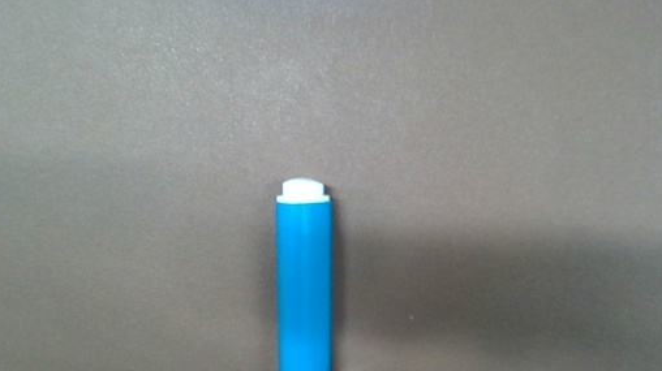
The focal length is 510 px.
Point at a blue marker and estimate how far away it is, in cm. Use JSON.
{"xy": [304, 205], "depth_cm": 13.6}
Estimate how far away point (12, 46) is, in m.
0.156
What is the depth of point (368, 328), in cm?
15.4
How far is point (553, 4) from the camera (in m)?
0.140
